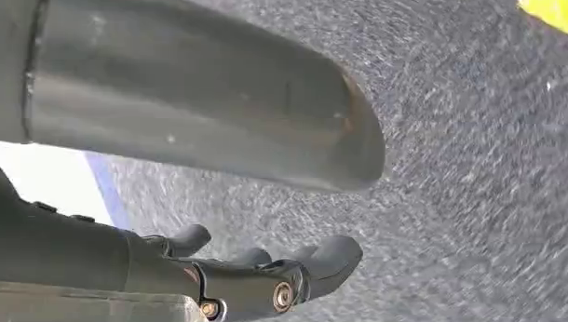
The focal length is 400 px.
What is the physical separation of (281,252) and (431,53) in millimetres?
562

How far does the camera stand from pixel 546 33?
2.250 feet

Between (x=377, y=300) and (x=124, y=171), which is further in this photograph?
(x=124, y=171)

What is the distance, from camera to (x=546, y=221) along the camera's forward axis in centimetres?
67.0

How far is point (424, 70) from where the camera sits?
809 millimetres

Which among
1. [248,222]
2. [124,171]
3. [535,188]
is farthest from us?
[124,171]

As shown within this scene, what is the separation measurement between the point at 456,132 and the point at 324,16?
0.42 m

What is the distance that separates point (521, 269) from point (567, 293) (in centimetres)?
6.4

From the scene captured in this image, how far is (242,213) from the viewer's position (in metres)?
1.10

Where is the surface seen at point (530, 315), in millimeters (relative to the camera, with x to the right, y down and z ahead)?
(391, 246, 678)

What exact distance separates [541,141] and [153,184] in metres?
1.13

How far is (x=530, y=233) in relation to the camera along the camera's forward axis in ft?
2.24

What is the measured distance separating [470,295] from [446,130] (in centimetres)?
29.5

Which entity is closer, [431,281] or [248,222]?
[431,281]

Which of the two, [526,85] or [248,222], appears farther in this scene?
[248,222]

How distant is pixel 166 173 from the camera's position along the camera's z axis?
134.2 cm

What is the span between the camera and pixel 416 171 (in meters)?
0.81

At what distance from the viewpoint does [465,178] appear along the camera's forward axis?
749 millimetres

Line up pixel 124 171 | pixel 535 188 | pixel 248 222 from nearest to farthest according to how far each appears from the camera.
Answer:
pixel 535 188 < pixel 248 222 < pixel 124 171

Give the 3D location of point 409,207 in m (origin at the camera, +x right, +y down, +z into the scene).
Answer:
(0.242, 0.090, 0.810)

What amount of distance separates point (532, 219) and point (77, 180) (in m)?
1.66

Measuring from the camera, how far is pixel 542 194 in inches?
26.59

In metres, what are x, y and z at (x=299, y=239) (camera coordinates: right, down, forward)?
(0.034, 0.187, 0.970)
